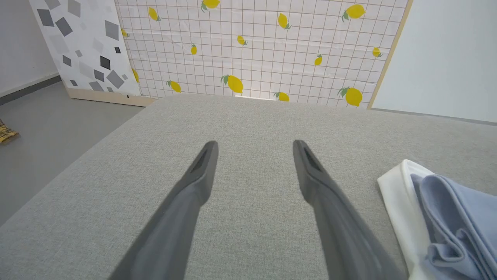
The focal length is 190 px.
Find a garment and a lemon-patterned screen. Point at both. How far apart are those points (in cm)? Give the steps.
Garment: at (446, 210), depth ~ 16.4 cm
Lemon-patterned screen: at (252, 47), depth ~ 89.1 cm
Gap across the image ~ 50.3 cm
Depth gap = 89.1 - 16.4 = 72.7 cm
Total distance = sqrt(gap across the image**2 + depth gap**2) = sqrt(50.3**2 + 72.7**2) = 88.4 cm
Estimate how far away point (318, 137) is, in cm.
33.5
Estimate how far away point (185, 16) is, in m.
0.86
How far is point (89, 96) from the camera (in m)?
1.25
